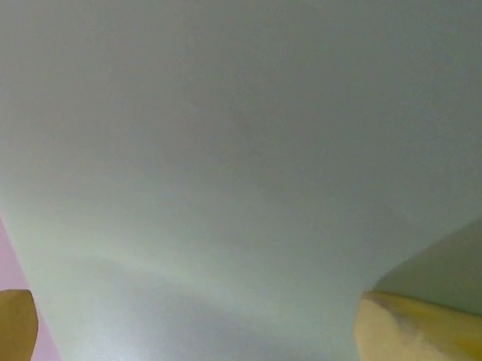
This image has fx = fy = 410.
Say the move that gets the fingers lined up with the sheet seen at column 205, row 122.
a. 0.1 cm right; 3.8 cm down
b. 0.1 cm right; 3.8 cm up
b. 0.1 cm right; 3.8 cm up

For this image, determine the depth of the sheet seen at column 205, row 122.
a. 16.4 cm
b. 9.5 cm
b. 9.5 cm

